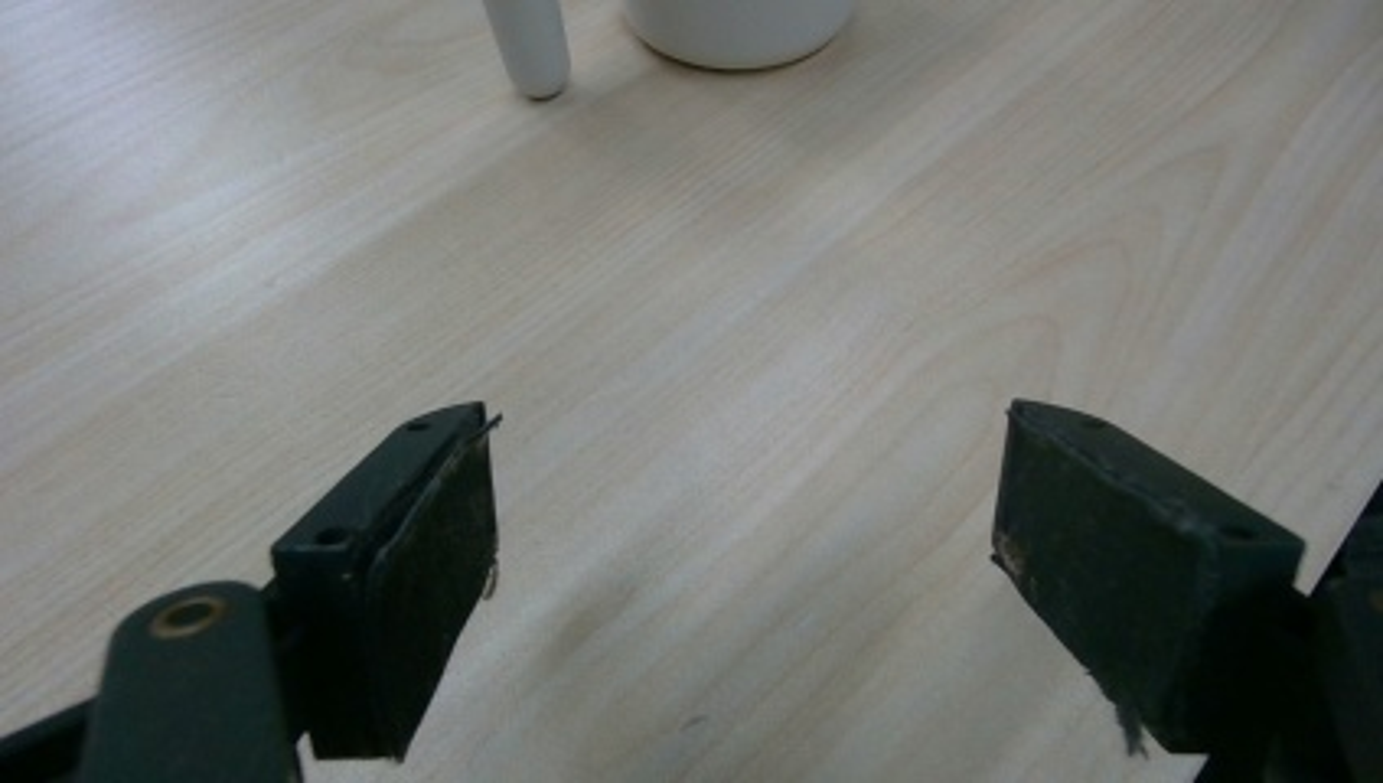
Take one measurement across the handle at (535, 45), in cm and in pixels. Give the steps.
True size: about 1.6 cm
Edges: (504, 52), (565, 39)
Apparent size = sqrt((565 - 504)^2 + (52 - 39)^2) = 62 px
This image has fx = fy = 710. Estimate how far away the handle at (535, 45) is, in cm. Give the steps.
Depth = focal length * true size / apparent size = 710 * 1.6 / 62 = 18.3 cm
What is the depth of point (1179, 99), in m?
0.19
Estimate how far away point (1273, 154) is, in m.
0.18
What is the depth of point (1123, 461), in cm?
7.7
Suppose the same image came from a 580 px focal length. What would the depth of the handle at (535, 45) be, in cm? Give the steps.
Depth = focal length * true size / apparent size = 580 * 1.6 / 62 = 15.0 cm
